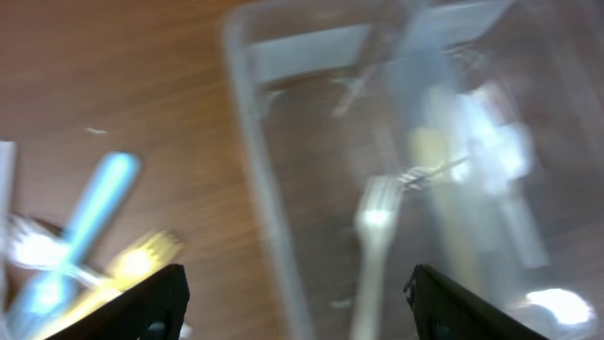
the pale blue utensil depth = 0.23 m
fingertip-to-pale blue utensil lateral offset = 0.19 m left
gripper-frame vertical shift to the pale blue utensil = 0.11 m down
